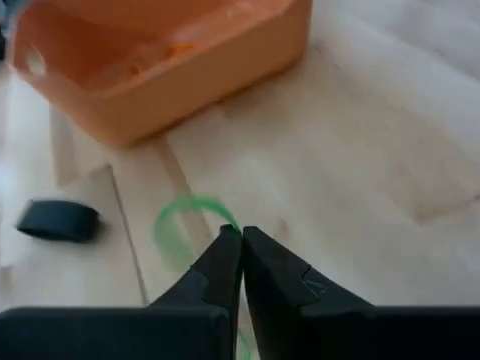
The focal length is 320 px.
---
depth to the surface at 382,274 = 14.5 centimetres
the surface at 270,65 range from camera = 22.8 centimetres
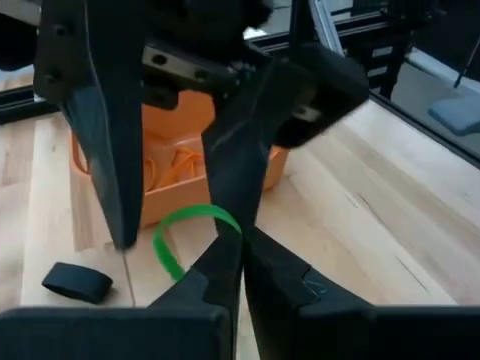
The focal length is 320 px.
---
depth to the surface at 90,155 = 10.7 centimetres
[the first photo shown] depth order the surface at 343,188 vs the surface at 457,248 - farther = the surface at 343,188
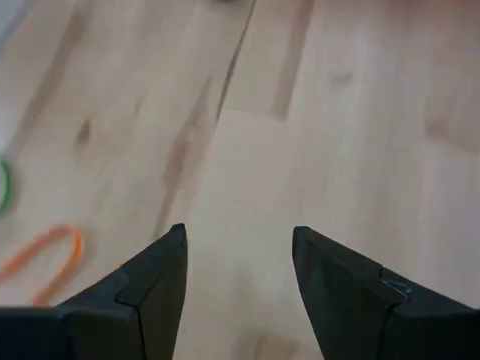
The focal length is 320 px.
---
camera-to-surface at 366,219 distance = 19.8 centimetres
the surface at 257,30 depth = 24.4 centimetres
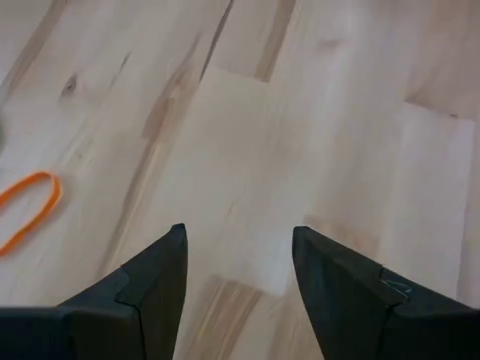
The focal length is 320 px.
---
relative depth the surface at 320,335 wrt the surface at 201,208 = -10.1 centimetres
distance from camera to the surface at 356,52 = 23.0 centimetres
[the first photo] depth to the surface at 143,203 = 19.7 centimetres
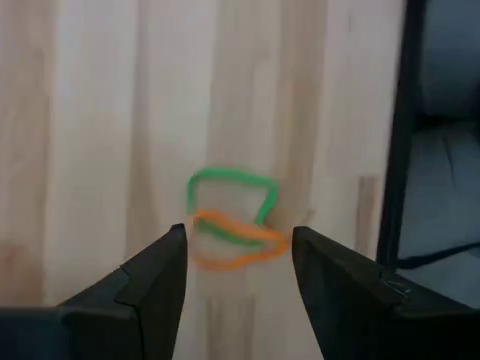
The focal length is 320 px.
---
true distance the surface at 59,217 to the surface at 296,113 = 16.3 centimetres
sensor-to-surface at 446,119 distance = 27.0 centimetres
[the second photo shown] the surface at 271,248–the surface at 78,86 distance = 9.2 centimetres
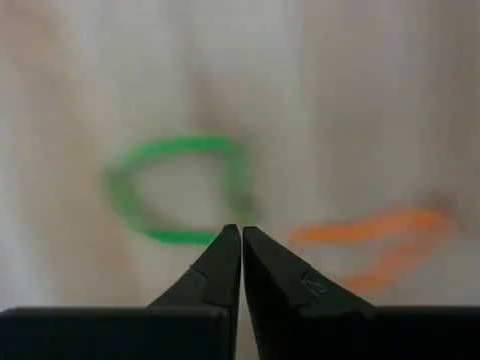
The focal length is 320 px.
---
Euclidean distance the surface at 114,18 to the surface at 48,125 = 5.1 centimetres
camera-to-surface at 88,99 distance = 12.8 centimetres
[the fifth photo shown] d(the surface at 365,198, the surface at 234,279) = 11.5 centimetres
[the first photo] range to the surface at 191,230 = 17.8 centimetres
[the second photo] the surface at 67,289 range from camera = 23.5 centimetres
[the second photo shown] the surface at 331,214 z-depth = 31.0 centimetres
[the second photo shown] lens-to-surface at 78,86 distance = 11.7 centimetres
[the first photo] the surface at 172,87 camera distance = 20.4 centimetres
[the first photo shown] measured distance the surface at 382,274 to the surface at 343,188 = 4.8 centimetres
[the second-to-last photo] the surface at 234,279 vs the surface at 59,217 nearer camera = the surface at 59,217
